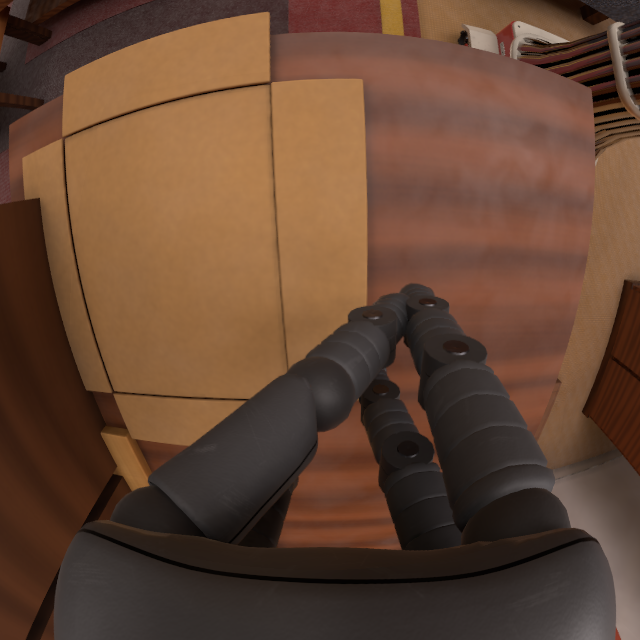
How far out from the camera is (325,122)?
0.478 ft

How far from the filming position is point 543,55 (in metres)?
0.457

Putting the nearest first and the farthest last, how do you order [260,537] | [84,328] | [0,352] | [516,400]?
[260,537] → [0,352] → [84,328] → [516,400]

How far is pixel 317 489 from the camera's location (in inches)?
10.20

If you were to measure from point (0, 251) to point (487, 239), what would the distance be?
0.311 metres

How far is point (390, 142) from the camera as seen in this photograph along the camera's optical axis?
15.5 cm

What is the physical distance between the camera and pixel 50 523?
5.57 inches

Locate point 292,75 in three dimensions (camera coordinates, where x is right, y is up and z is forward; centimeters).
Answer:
(-1.5, 13.6, 14.0)

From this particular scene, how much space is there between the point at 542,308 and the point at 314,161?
0.182m

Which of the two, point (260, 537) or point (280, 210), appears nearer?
point (260, 537)

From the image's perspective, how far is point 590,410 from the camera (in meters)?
1.235

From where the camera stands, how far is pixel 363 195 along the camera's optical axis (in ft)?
0.528

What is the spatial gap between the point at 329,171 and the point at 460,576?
0.558 ft

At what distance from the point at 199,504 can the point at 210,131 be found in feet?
0.581

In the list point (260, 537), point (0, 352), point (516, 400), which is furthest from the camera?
point (516, 400)

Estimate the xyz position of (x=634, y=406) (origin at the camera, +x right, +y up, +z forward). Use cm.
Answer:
(145.5, -40.0, 91.8)

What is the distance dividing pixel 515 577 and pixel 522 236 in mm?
202

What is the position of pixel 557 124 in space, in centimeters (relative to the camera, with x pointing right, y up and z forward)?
(15.6, 12.9, 14.0)

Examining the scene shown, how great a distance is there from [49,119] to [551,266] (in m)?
0.376

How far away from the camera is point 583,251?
0.563 ft

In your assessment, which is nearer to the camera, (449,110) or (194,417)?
(449,110)

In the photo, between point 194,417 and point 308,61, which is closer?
point 308,61

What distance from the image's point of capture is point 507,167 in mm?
155
